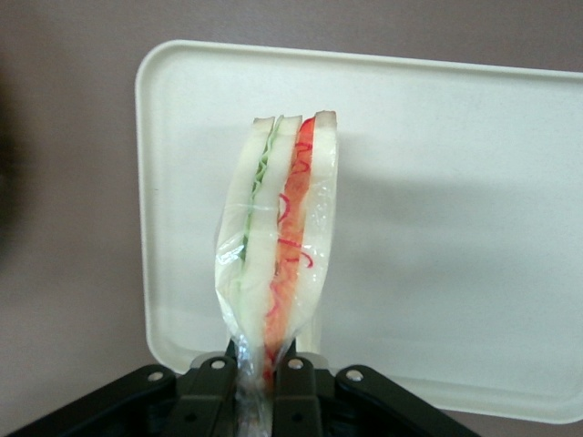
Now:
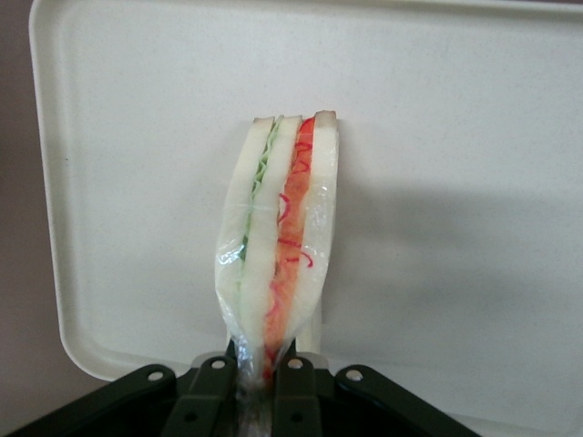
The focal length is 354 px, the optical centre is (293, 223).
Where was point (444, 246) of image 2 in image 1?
[475, 253]
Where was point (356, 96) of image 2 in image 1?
[407, 136]
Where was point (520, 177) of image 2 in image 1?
[535, 198]
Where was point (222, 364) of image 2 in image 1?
on the gripper
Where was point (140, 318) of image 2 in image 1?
[217, 320]
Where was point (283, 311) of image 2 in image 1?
moved
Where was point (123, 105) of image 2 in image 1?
[209, 144]
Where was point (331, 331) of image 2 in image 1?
[381, 324]
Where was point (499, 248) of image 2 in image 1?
[518, 253]
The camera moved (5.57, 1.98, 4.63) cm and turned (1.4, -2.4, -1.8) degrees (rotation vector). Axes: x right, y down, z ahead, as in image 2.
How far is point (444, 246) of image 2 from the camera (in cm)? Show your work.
Match in image 1: (475, 253)
Lens distortion: small
Without the rotation = (475, 253) rotated by (-1.4, 2.4, 1.8) degrees = (493, 269)
Shift in x = 493 − 444 = 49 px
Pixels from centre = 493 − 293 = 200 px
Depth = (focal length × move right − pixels from centre × move ahead) ÷ shift = (354 × 5.57 − 200 × 4.63) ÷ 49 = (1971.78 − 926) ÷ 49 = 1045.78 ÷ 49 = 21.3 cm
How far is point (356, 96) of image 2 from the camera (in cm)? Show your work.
Match in image 1: (407, 136)
Lens distortion: small
Without the rotation = (407, 136) rotated by (-1.4, 2.4, 1.8) degrees = (425, 148)
Shift in x = 425 − 356 = 69 px
Pixels from centre = 425 − 293 = 132 px
Depth = (focal length × move right − pixels from centre × move ahead) ÷ shift = (354 × 5.57 − 132 × 4.63) ÷ 69 = (1971.78 − 611.16) ÷ 69 = 1360.62 ÷ 69 = 19.7 cm
